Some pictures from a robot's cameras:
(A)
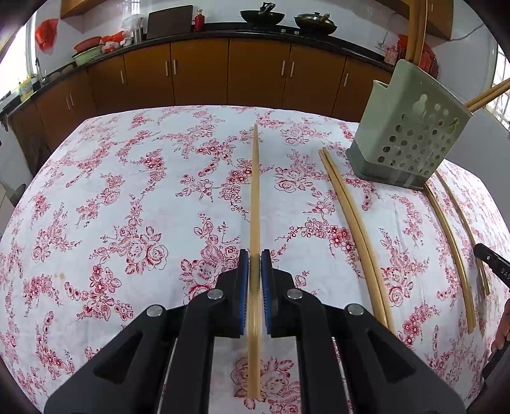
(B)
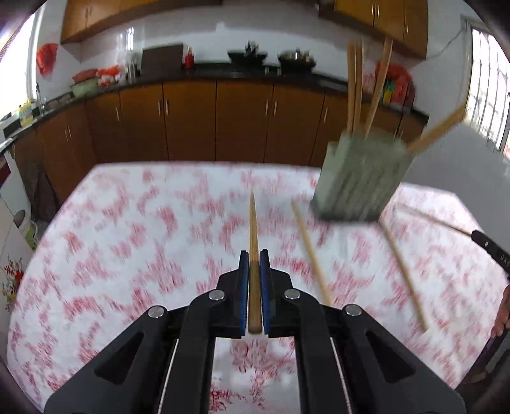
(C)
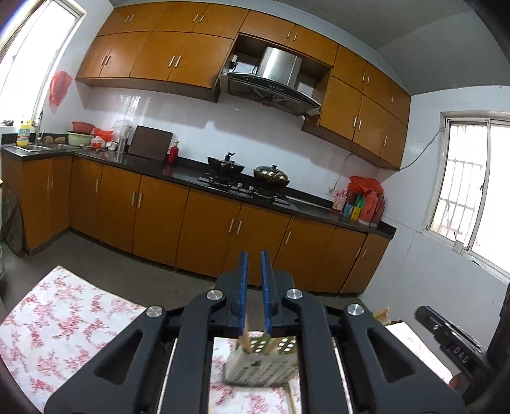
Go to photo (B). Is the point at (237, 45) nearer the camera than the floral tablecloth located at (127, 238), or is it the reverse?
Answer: The floral tablecloth located at (127, 238) is nearer.
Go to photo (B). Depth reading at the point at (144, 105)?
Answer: 43.6 inches from the camera.
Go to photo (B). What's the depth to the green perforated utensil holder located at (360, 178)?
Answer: Approximately 9.5 inches.
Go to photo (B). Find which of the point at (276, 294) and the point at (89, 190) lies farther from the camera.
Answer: I think the point at (89, 190).
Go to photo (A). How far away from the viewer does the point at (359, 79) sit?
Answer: 39.5 inches or so.
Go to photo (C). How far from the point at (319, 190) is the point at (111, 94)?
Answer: Roughly 100.6 inches in a straight line.
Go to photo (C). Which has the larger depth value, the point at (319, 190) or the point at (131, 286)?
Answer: The point at (319, 190) lies farther out.
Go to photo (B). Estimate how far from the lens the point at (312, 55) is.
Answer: The camera is 54.3 inches from the point at (312, 55).
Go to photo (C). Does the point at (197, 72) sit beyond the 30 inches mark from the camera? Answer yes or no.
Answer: Yes
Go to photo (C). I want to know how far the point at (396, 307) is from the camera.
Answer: Roughly 50.9 inches.
